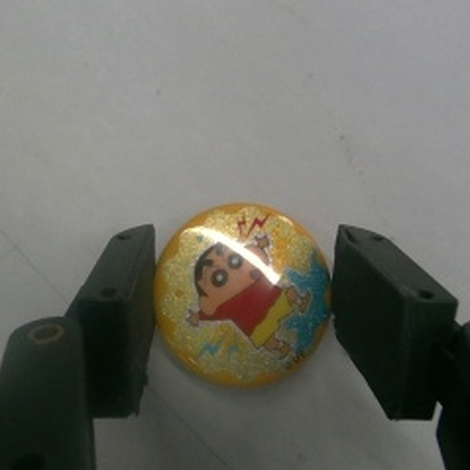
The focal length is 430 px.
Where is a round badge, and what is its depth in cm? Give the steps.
Pixel: (240, 284)
Endpoints: (242, 205), (242, 384)
Size in pixels = 384 - 205 = 179 px
Actual size ~ 3.7 cm
Distance = focal length * actual size / size in pixels = 430 * 3.7 / 179 = 8.9 cm
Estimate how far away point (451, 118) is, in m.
0.128
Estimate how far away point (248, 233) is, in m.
0.089
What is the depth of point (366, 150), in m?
0.125
